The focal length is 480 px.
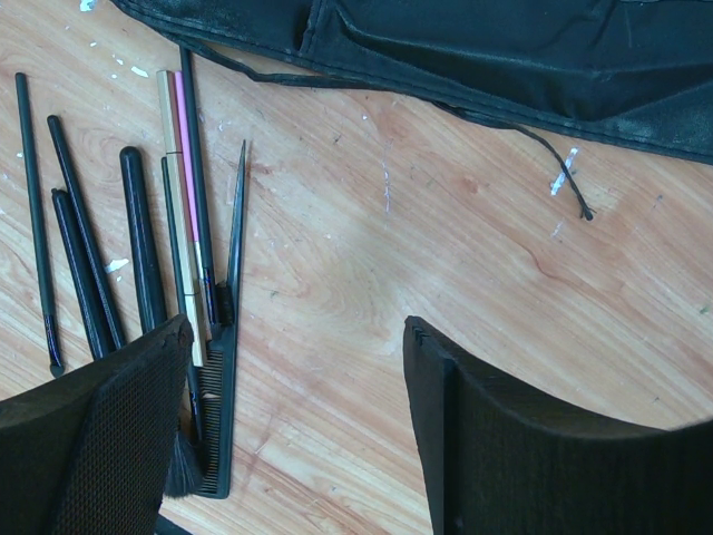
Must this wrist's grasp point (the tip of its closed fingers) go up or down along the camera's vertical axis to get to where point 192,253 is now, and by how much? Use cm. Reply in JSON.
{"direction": "up", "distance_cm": 2.6}

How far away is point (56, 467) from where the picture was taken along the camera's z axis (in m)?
0.066

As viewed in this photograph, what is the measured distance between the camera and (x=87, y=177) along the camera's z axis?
0.241 metres

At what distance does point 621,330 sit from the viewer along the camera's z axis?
269 millimetres

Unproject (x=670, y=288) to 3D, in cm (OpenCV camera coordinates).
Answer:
(16.4, 1.1, 26.5)

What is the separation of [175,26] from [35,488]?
21.8cm

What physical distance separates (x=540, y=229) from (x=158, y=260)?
20.2 centimetres

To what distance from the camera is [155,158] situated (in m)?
0.240

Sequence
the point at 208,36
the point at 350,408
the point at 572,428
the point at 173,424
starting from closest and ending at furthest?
the point at 572,428
the point at 173,424
the point at 208,36
the point at 350,408

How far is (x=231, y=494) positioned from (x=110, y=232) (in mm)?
167

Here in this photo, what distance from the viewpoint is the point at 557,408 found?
81 mm

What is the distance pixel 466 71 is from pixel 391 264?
0.329 feet

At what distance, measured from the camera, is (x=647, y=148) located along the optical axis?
24.7cm

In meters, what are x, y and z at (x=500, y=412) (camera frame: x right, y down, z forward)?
(0.022, 0.022, 0.076)

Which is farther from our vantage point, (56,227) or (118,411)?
(56,227)

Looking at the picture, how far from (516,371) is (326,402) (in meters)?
0.106

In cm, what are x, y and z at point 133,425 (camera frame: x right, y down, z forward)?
(-4.6, 3.2, 9.5)

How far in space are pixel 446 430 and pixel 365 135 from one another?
17.5cm

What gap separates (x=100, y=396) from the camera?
0.081m

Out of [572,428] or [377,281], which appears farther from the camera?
[377,281]

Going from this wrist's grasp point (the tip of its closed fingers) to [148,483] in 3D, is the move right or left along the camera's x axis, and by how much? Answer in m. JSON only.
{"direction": "left", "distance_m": 0.028}

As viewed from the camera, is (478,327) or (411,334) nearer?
(411,334)

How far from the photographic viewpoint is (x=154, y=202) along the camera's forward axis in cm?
24.5

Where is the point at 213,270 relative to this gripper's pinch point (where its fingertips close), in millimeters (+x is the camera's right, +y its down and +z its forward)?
(-57, -17, 100)

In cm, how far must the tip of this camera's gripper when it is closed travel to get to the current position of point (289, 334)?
11.7

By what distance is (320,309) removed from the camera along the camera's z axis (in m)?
0.260

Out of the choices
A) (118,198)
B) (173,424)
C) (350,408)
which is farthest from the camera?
(350,408)
